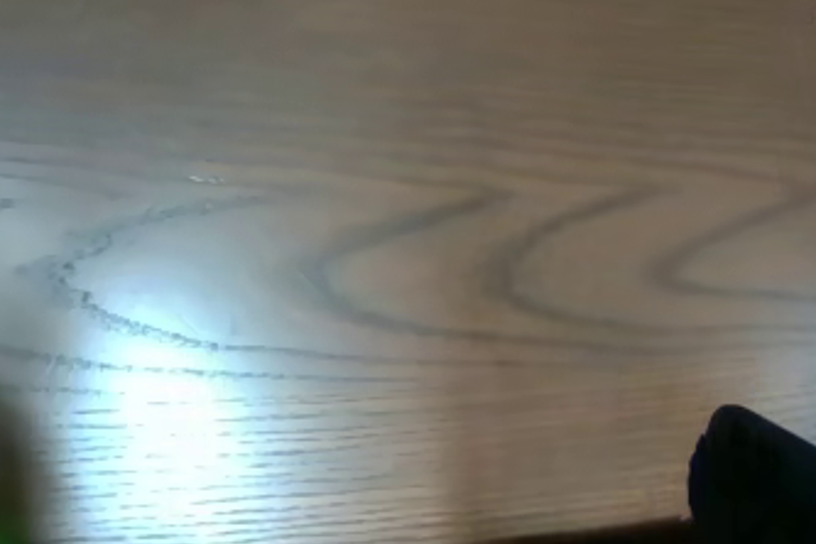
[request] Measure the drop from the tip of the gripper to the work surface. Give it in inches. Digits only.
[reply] 10.1
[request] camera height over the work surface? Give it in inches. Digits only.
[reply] 13.3
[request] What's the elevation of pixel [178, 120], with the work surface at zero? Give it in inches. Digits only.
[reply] 0.0
